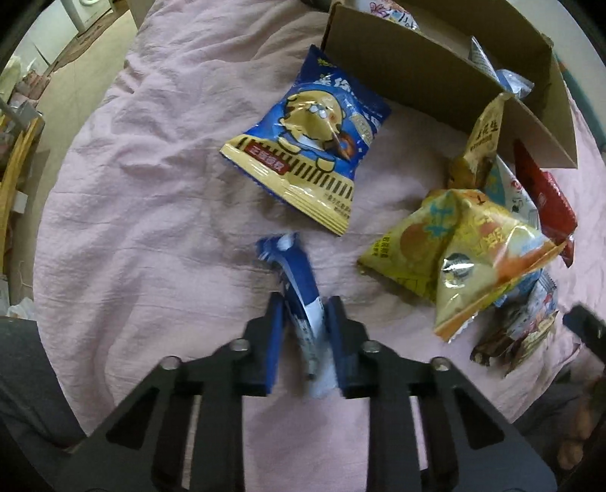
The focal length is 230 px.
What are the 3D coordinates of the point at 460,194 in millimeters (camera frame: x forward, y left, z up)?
(91, -74, 23)

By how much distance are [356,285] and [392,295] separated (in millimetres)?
25

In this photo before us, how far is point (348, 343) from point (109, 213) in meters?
0.151

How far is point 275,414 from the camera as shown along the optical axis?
0.336 feet

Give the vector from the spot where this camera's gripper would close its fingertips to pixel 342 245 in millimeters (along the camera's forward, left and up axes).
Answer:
(2, -22, 33)

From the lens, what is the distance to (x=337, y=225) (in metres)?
0.123

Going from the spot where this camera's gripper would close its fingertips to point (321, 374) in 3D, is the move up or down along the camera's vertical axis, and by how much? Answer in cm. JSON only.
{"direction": "down", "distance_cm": 3.3}

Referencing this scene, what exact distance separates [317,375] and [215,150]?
5.49 inches

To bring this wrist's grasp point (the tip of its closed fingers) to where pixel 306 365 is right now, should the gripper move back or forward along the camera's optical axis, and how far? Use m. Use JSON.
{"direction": "back", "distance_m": 0.022}

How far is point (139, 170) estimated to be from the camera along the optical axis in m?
0.116

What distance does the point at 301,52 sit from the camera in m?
0.156

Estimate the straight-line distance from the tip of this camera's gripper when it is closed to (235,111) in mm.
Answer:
130

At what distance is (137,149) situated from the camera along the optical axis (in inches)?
4.56

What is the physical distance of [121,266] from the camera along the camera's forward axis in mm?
107

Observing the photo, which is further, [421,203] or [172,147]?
[421,203]

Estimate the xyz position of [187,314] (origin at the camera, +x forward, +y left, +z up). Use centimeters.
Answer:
(11.1, 6.3, -3.9)

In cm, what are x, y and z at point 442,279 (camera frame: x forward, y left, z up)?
(8.4, -5.7, -1.5)

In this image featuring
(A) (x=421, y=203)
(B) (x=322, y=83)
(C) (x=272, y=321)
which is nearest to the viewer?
(C) (x=272, y=321)

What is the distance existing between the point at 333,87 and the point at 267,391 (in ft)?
0.496

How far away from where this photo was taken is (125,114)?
11.3 centimetres

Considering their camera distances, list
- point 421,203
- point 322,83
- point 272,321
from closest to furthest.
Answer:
point 272,321 → point 322,83 → point 421,203

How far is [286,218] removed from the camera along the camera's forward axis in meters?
0.128

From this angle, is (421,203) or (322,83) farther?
(421,203)

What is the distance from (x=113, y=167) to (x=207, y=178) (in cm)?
6.9

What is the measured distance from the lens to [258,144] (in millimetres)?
101

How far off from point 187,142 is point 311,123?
0.080m

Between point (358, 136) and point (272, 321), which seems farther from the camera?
point (358, 136)
